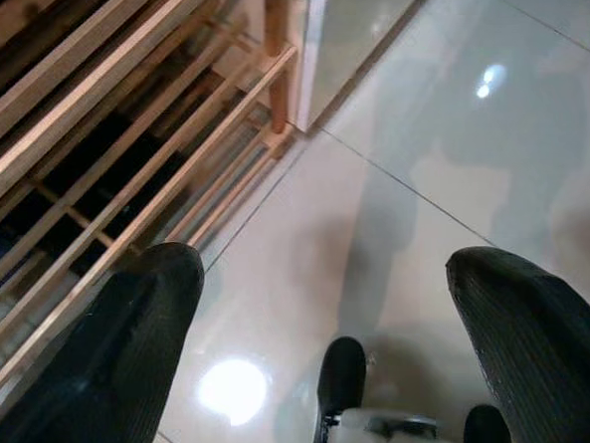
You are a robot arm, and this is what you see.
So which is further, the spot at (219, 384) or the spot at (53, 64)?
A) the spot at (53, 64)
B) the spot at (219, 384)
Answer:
B)
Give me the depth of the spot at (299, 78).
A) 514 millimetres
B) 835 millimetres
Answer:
A)
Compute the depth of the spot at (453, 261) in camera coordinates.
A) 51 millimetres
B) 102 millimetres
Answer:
B)
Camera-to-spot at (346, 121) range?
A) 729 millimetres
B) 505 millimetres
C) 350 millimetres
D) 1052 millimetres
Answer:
A)
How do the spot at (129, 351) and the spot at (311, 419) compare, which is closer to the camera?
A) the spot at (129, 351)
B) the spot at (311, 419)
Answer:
A)
